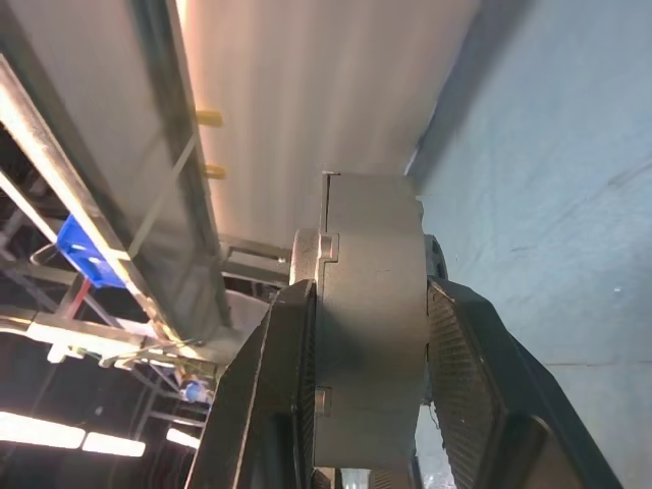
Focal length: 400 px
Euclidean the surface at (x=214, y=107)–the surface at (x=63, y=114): 0.441 metres
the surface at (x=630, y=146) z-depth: 0.205 metres
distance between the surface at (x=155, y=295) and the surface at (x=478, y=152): 0.610 metres
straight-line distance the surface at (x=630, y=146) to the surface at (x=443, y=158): 0.380 metres
